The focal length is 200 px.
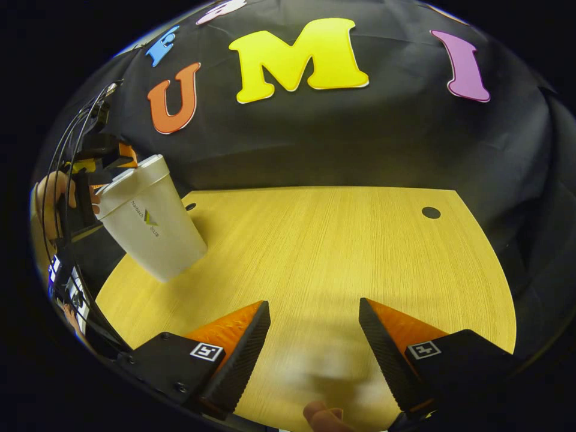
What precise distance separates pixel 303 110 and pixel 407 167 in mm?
352

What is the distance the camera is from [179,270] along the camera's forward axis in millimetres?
431

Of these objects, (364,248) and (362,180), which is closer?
(364,248)

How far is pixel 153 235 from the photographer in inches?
13.95

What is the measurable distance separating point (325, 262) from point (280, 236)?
0.480 feet

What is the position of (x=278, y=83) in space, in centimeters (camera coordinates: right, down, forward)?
(-4.4, -39.7, 39.5)

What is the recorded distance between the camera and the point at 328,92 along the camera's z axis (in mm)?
380

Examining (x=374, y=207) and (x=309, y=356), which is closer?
(x=309, y=356)

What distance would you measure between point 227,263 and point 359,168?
47.0cm

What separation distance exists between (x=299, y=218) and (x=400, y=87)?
1.590ft

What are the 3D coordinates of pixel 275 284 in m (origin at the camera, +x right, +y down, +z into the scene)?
(-0.029, 0.153, 0.357)

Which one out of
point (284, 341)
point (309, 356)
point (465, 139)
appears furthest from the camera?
point (465, 139)

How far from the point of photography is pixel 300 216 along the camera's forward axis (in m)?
0.529

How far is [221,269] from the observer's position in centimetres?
42.0

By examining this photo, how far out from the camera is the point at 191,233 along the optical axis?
17.17 inches

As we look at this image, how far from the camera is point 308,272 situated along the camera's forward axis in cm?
36.5

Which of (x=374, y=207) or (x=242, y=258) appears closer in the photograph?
(x=242, y=258)

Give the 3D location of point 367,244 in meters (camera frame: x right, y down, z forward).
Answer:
(0.172, 0.070, 0.389)

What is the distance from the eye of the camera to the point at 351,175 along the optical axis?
1.831 ft

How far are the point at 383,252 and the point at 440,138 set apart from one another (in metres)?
0.390

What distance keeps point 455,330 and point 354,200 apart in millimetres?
471

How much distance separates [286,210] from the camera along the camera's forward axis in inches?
22.44

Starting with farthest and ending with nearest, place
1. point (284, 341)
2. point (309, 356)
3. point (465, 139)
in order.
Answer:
point (465, 139), point (284, 341), point (309, 356)
